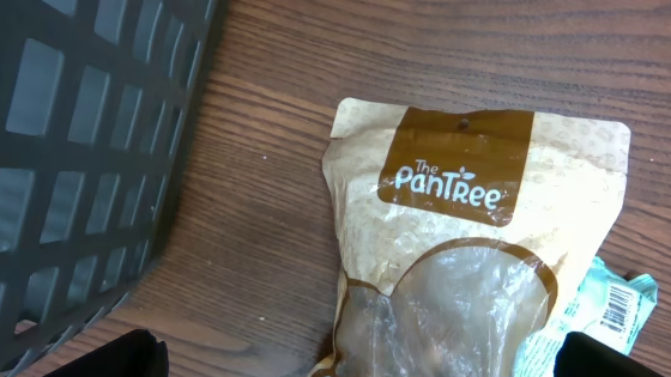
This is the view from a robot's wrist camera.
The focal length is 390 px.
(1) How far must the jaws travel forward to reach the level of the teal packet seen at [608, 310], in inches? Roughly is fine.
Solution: 4 in in the pointing direction.
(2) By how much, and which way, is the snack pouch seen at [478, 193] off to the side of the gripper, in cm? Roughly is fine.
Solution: 7 cm right to line up with the snack pouch seen at [478, 193].
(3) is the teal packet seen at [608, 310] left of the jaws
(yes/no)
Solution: no
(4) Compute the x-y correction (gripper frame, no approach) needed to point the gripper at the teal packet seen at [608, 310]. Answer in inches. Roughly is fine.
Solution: The sideways and vertical offset from the gripper's axis to the teal packet seen at [608, 310] is 6 in right and 3 in down.
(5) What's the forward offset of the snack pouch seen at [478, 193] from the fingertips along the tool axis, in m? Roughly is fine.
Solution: Looks like 0.11 m.
